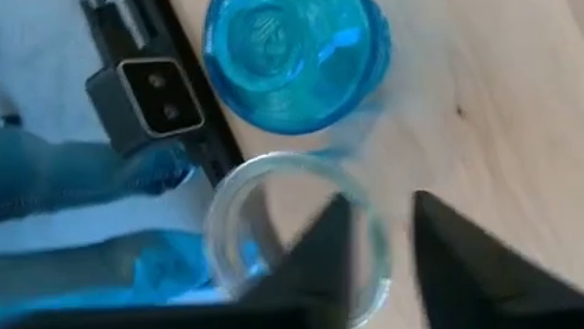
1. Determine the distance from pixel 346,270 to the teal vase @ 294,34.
11 cm
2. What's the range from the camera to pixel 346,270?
7 cm
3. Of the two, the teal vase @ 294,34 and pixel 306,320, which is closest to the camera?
pixel 306,320
